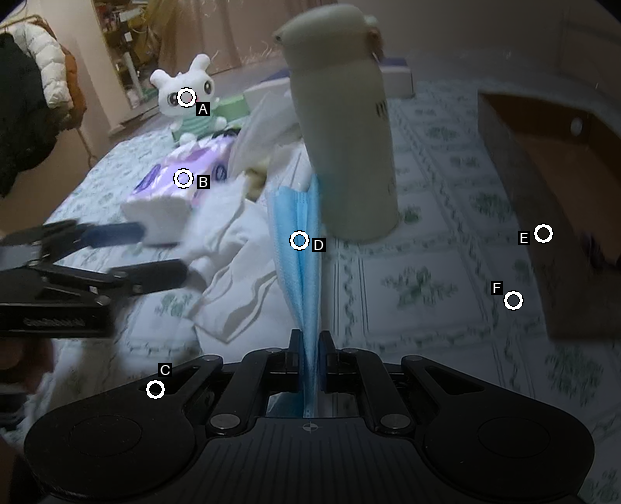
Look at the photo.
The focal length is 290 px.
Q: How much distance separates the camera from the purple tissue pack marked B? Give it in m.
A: roughly 0.252 m
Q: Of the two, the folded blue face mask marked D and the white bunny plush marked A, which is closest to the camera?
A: the folded blue face mask
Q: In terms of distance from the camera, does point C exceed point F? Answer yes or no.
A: no
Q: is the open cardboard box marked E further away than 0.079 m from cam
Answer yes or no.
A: yes
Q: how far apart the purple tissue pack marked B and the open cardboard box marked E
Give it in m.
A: roughly 0.310 m
